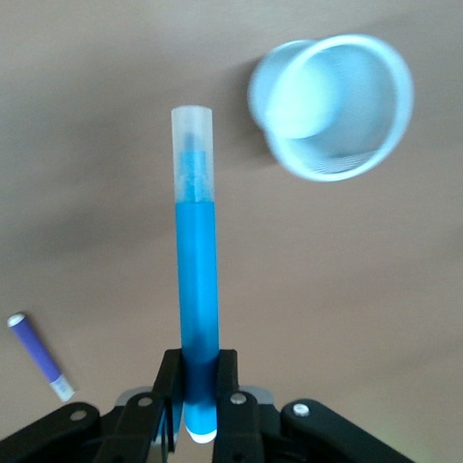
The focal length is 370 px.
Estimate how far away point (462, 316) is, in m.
0.453
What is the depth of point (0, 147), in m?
0.325
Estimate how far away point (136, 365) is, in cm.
45.5
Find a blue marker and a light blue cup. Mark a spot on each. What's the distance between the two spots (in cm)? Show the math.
Blue marker: at (196, 261), depth ≈ 13.7 cm
Light blue cup: at (332, 107), depth ≈ 32.2 cm
Difference in the image plane ≈ 15.8 cm
Depth difference = 32.2 − 13.7 = 18.5 cm
Total distance = √(difference in the image plane² + depth difference²) = √(15.8² + 18.5²) = 24.3 cm
